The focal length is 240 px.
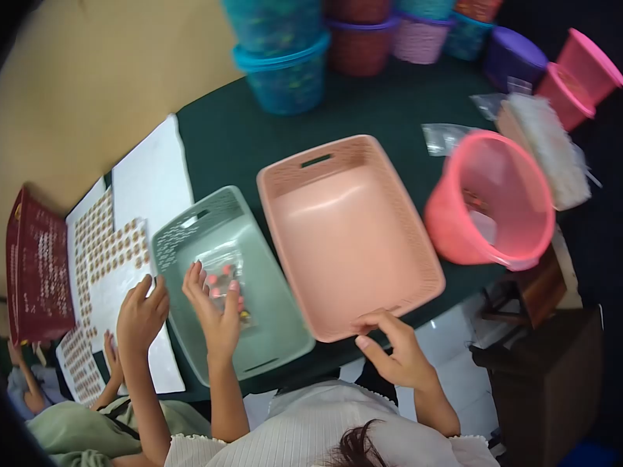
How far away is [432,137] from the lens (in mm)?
468

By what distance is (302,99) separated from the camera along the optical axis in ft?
1.606

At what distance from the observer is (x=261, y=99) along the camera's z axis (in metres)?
0.498

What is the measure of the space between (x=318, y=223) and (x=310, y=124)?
283mm

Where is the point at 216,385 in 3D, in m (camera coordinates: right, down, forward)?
(-0.133, 0.205, 0.259)

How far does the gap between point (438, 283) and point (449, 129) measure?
1.265 feet

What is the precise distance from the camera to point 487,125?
50.8 cm

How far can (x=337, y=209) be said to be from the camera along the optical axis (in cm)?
45.8

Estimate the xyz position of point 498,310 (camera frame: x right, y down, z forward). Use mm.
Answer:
(1006, 441, 962)

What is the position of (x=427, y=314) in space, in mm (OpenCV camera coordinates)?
(211, 153, 386)

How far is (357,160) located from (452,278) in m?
0.302

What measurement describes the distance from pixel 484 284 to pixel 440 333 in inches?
14.29

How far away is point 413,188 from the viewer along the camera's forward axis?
24.47 inches

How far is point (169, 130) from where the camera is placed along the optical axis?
0.585 m

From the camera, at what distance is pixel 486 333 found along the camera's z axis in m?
0.975

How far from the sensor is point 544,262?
610 mm
